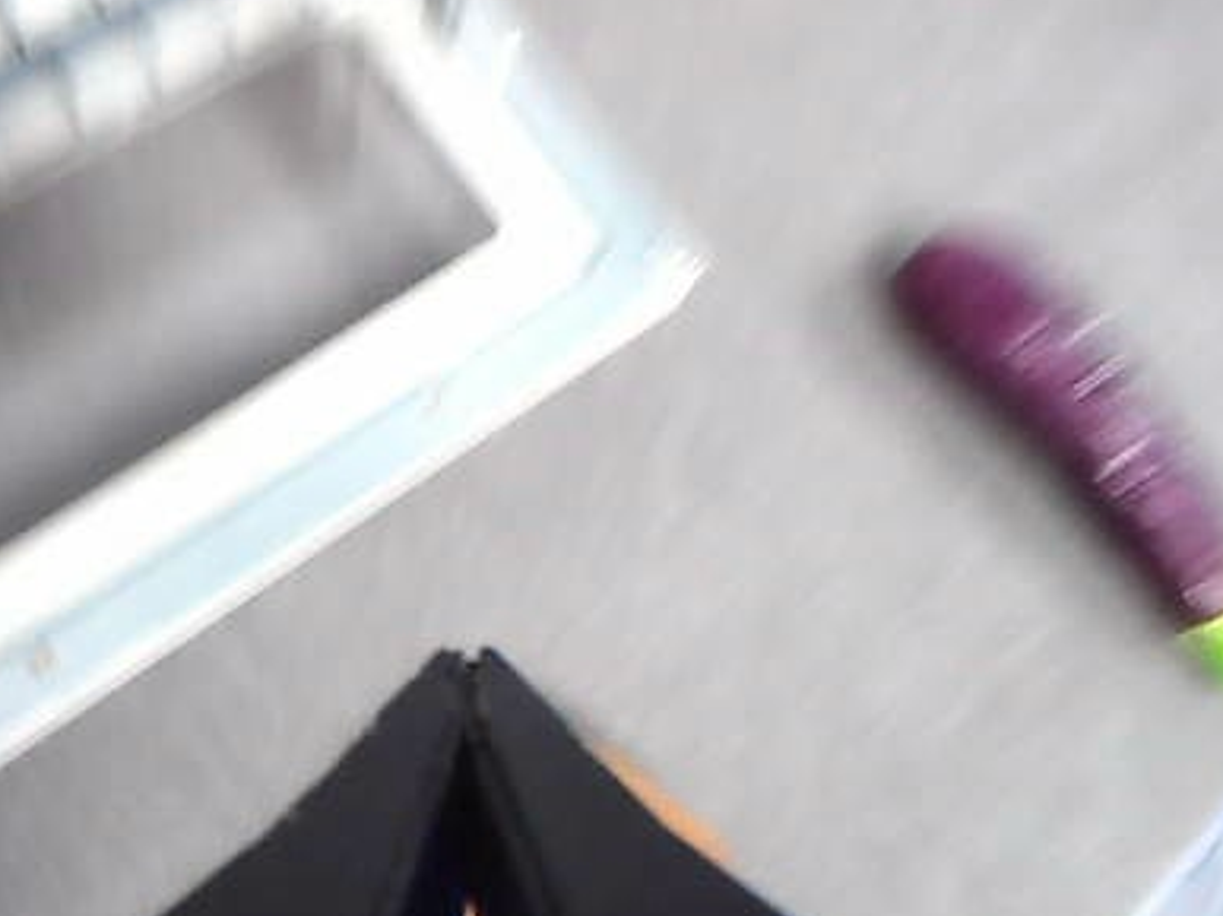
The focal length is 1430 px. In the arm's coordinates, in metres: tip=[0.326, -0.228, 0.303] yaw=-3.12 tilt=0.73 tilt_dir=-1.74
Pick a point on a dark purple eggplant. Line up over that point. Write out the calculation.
Dark purple eggplant: pixel (1075, 442)
Where the gripper would land: (293, 884)
Gap right in the image ≈ 0.239 m
Gap up in the image ≈ 0.132 m
Image right, in the arm's axes = (cos(yaw), sin(yaw)) = (cos(-3.12), sin(-3.12)) = (-1.000, -0.022)
Image up, in the arm's axes = (-sin(yaw), cos(yaw)) = (0.022, -1.000)
Move = gap right × image right + gap up × image up = 0.239 × (-1.000, -0.022) + 0.132 × (0.022, -1.000) = (-0.236, -0.137) m
Goal = tip + move = (0.326, -0.228) + (-0.236, -0.137) = (0.090, -0.365) m
Distance to move = √((-0.236)² + (-0.137)²) = 0.273 m
Already lined up (within 0.02 m)? 0.273 ≥ 0.02, so no
